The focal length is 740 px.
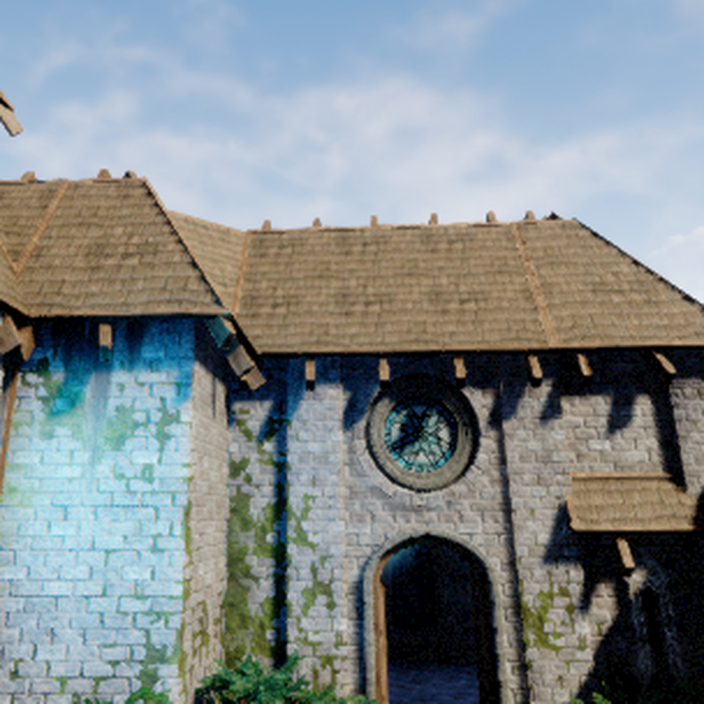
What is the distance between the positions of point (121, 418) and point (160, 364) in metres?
0.95

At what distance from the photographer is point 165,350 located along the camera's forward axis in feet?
36.8

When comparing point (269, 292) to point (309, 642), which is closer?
point (309, 642)

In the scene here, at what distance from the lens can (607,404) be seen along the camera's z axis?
14.0m

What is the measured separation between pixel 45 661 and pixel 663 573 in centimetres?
962

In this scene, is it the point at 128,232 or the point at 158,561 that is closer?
the point at 158,561

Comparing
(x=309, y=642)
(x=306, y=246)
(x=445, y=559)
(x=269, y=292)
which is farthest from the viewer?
(x=445, y=559)

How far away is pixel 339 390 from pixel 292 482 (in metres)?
1.81

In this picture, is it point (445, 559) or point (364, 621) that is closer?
point (364, 621)

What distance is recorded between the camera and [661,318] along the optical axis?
46.3 ft

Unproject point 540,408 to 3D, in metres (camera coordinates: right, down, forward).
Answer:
(3.29, 0.88, 13.79)

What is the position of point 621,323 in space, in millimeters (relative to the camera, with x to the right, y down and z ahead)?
(4872, -640, 14044)

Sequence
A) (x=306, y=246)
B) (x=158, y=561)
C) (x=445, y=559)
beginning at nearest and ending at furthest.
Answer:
(x=158, y=561)
(x=306, y=246)
(x=445, y=559)

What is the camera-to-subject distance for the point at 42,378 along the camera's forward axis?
1116 cm

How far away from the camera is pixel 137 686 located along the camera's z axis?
10357 mm

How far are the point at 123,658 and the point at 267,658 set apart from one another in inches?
134

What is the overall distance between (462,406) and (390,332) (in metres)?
1.84

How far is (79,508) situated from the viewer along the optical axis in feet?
35.4

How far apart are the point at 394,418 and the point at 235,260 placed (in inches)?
186

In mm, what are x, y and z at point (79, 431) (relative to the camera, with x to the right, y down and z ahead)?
(-4034, 1115, 10995)

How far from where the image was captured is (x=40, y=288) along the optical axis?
11.3m

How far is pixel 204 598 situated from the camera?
39.2 feet

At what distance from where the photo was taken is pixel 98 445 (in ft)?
35.9
